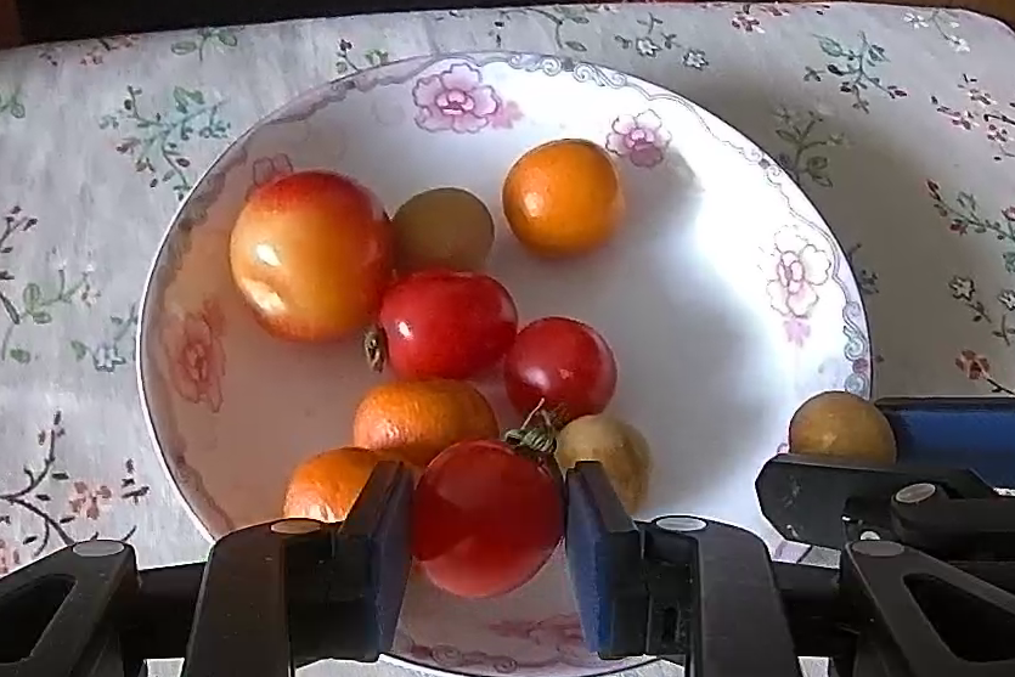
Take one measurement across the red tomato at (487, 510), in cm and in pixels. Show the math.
Actual size ≈ 2.6 cm
Edge pixels: (487, 441), (487, 597)
Size in pixels = 597 - 441 = 156 px
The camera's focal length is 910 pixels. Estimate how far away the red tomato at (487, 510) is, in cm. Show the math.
Depth = focal length · actual size / size in pixels = 910 · 2.6 / 156 = 15.2 cm
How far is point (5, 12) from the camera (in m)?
0.33
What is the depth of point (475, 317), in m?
0.22
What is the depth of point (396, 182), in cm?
26.5
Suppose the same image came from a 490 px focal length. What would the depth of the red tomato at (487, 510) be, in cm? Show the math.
Depth = focal length · actual size / size in pixels = 490 · 2.6 / 156 = 8.2 cm
